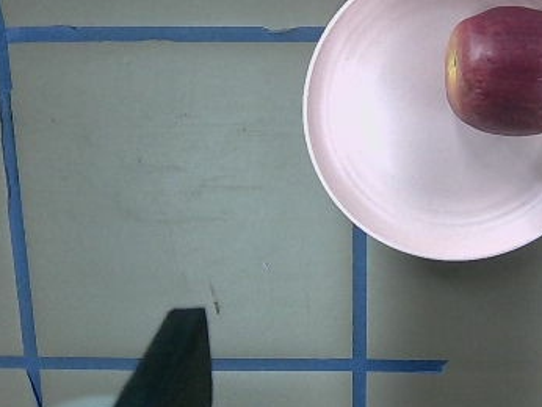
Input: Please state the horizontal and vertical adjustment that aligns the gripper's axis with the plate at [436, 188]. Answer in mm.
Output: 22mm right / 57mm down
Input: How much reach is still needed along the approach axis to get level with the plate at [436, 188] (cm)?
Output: 32.8cm
